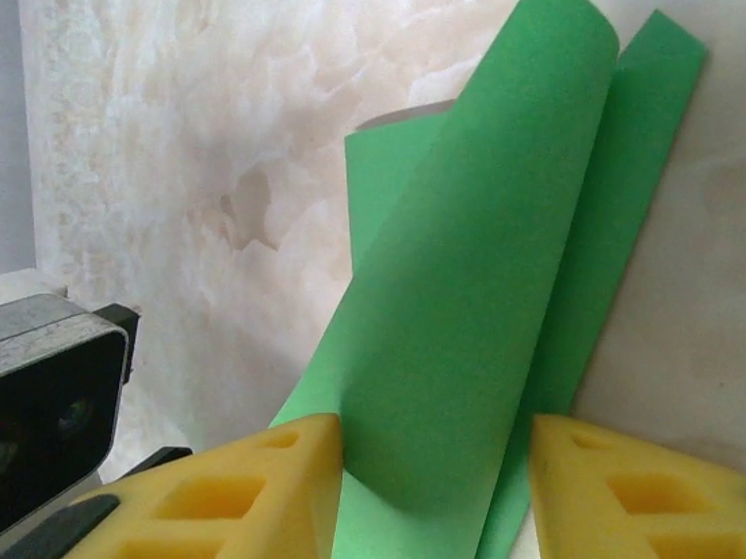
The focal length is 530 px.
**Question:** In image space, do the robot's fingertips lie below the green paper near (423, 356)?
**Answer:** yes

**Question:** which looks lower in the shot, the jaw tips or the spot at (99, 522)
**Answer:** the spot at (99, 522)

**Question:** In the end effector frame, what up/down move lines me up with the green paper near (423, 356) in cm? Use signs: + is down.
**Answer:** -1.9

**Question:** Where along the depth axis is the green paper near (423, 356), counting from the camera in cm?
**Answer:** 8.4

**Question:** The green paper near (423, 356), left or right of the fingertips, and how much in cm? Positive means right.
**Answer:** -0.2

